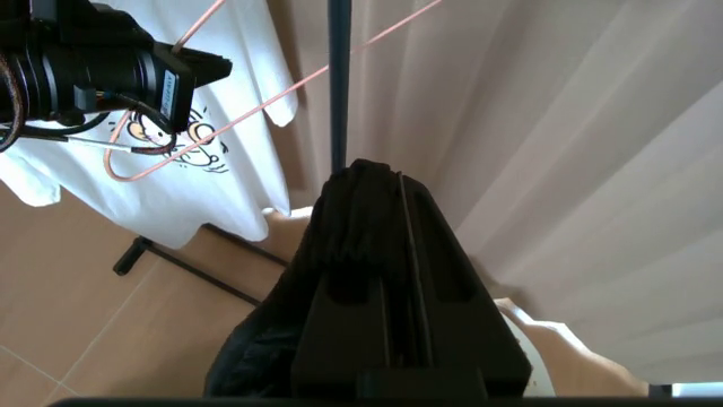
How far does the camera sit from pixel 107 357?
1.13m

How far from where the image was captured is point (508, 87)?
22.69 inches

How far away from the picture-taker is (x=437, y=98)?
2.134 ft

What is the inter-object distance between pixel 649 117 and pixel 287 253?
1.11m

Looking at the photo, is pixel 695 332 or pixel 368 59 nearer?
pixel 368 59

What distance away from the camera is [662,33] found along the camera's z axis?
0.42m

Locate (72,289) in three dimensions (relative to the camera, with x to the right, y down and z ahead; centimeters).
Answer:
(-96.5, 28.4, 122.6)

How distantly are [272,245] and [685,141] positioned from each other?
1.17 m

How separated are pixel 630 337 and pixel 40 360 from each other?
5.777 feet

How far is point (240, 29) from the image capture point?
0.56 metres

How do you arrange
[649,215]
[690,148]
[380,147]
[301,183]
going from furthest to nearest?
[301,183], [380,147], [649,215], [690,148]

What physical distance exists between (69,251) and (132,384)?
1.775 feet

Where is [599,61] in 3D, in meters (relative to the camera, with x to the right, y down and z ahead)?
(0.314, -0.189, 0.478)

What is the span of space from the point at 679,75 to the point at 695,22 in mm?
67

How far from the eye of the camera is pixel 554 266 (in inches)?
36.33

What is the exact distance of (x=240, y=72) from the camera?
0.62m

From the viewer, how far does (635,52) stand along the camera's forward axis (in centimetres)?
45.1

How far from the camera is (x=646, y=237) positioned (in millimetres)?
694

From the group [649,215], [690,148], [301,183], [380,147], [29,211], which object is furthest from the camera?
[29,211]

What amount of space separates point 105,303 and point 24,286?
11.26 inches

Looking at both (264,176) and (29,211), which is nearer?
(264,176)

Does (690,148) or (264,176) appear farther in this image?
(264,176)

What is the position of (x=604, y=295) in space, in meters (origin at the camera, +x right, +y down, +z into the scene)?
(0.623, 0.229, 0.927)
